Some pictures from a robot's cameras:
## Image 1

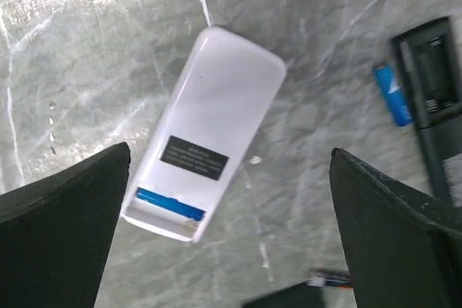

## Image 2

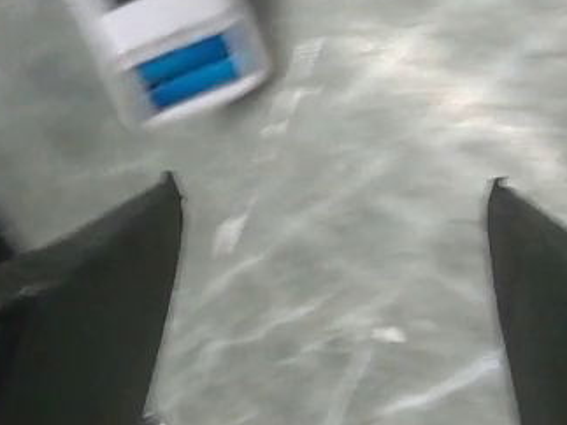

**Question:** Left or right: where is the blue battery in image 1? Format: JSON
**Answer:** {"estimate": "right"}

